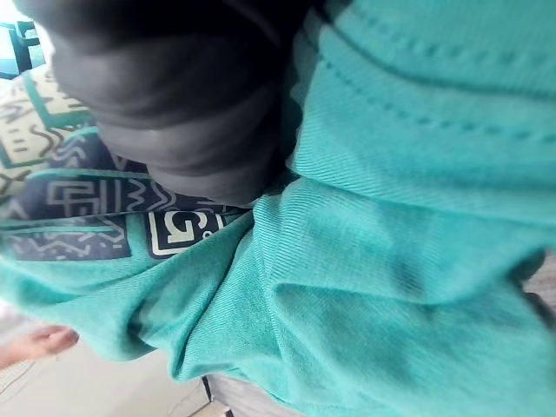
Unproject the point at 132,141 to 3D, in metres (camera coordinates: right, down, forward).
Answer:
(-0.033, -0.018, 0.062)

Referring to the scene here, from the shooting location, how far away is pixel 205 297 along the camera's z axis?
0.09m

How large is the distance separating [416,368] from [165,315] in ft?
0.24

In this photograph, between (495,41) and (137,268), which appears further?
(137,268)

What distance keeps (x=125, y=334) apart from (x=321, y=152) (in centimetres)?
8.5

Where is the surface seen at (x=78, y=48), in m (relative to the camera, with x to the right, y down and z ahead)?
(-0.034, -0.031, 0.046)

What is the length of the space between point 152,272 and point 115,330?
0.081 ft

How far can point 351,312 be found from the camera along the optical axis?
0.06 meters

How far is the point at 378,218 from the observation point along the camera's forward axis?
0.188 ft

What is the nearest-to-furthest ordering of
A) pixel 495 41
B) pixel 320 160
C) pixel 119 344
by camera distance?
pixel 495 41
pixel 320 160
pixel 119 344

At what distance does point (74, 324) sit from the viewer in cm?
8.5

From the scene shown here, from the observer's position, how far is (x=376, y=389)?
0.205 feet

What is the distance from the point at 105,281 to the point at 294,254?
0.06 meters

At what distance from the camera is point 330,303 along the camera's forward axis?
6.5 centimetres

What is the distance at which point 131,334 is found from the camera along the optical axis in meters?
0.09

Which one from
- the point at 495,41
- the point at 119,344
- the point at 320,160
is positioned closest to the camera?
the point at 495,41

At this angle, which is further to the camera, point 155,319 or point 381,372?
point 155,319

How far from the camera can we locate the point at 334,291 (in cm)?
6.5

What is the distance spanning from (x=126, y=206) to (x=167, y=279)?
0.03 meters

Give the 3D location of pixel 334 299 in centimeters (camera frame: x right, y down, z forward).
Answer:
(1.6, 2.0, 6.5)

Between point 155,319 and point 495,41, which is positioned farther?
point 155,319

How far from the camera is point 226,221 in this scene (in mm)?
85
